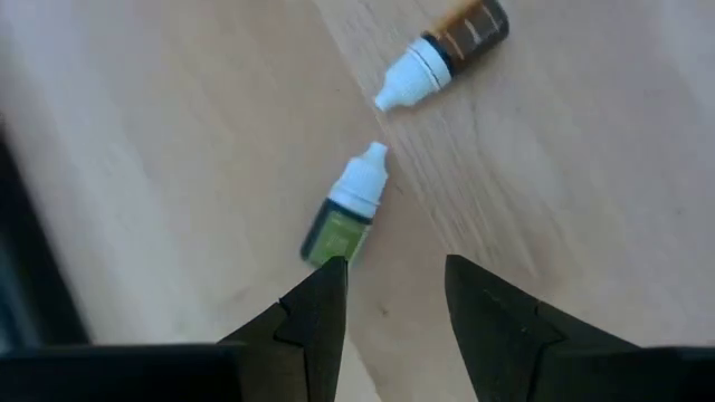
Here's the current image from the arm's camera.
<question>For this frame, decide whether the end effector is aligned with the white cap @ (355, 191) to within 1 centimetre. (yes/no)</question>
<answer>No</answer>
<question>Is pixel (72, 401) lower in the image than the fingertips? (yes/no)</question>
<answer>Yes</answer>
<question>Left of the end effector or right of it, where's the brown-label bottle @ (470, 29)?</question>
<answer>Right</answer>
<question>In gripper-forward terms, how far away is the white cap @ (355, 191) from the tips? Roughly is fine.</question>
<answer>2 centimetres</answer>
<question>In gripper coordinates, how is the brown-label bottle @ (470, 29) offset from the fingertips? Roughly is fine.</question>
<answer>Right by 2 centimetres, up by 7 centimetres, forward by 3 centimetres</answer>
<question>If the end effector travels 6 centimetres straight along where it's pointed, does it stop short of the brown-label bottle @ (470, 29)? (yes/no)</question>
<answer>No</answer>
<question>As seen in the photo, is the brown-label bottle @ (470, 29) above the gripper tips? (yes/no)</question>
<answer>Yes</answer>
